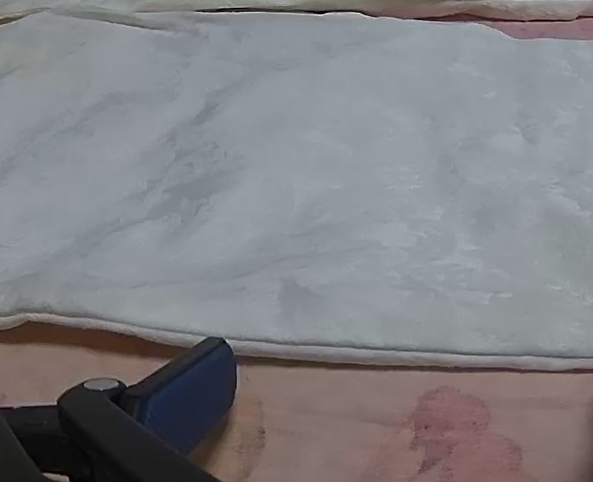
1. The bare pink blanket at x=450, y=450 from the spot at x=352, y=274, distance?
6.4 centimeters.
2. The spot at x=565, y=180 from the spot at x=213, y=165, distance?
13.0 centimeters.
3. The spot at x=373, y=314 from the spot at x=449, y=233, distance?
4.1 centimeters.
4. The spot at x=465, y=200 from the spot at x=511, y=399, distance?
7.8 centimeters.
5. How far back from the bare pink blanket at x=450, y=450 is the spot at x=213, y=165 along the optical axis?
7.7 centimeters.
